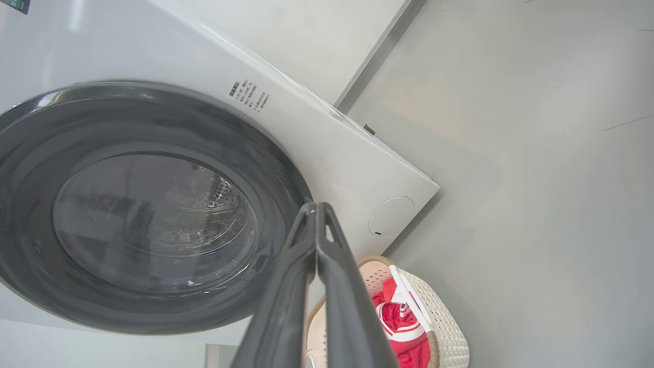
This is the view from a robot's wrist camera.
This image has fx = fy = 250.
The distance from the camera to the basket @ 449,337 is 0.374 metres.
The distance from the camera to point 232,229 is 0.491 metres.
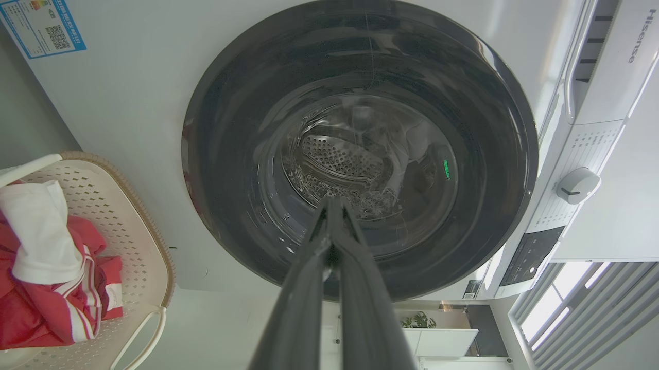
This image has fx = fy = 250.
The distance from the camera to point 461,79 is 0.274 metres.
The distance from the camera to the basket @ 129,225 is 0.399 metres.
